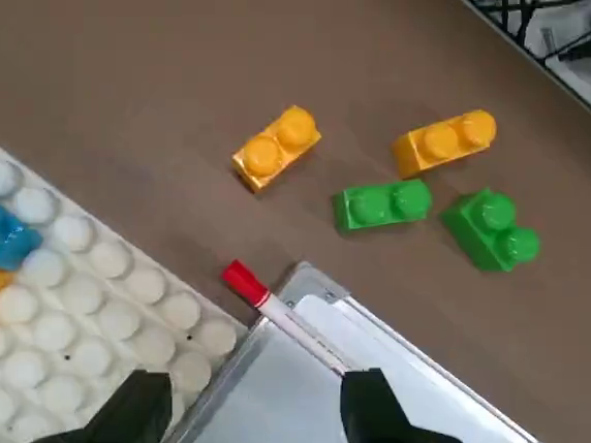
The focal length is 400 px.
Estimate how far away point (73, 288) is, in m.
0.276
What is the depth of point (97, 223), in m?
0.289
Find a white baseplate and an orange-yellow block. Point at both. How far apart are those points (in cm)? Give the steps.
White baseplate: at (91, 312), depth: about 27.8 cm
Orange-yellow block: at (429, 147), depth: about 29.3 cm
Difference across the image: about 27.0 cm
Depth difference = 29.3 - 27.8 = 1.5 cm
Straight-line distance = sqrt(difference across the image^2 + depth difference^2) = sqrt(27.0^2 + 1.5^2) = 27.0 cm
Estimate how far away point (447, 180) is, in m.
0.347
